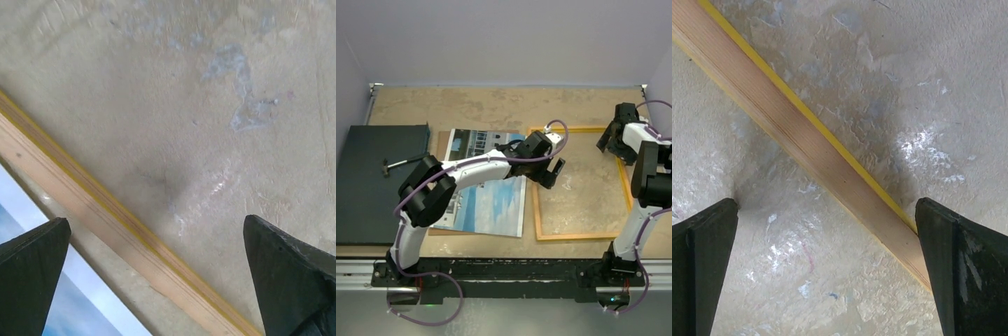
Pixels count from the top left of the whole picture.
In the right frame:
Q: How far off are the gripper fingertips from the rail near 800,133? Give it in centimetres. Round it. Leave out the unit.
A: 4
